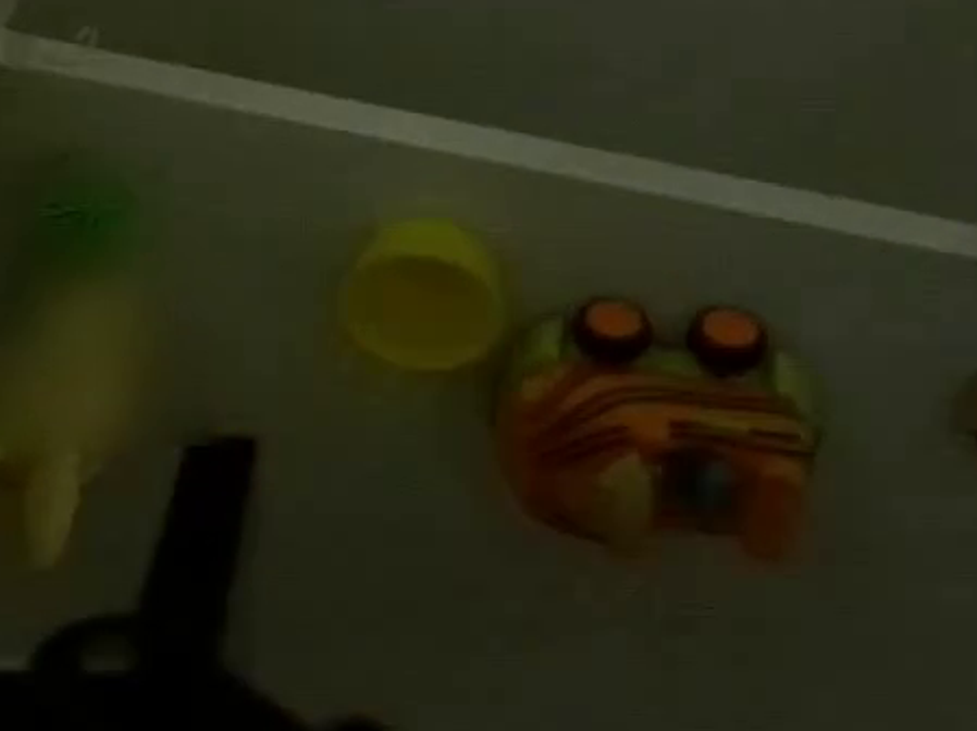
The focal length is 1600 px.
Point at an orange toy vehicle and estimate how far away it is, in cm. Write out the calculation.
Position in the image: (656, 425)
Edge pixels: (492, 410), (815, 441)
Span in the image = √((815 − 492)² + (441 − 410)²) = 324 px
Actual span ≈ 12.1 cm
Distance = focal length × actual span ÷ span in the image = 1600 × 12.1 ÷ 324 = 59.8 cm
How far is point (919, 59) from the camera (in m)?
0.848
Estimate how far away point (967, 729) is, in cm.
74.2
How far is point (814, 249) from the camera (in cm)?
58.4
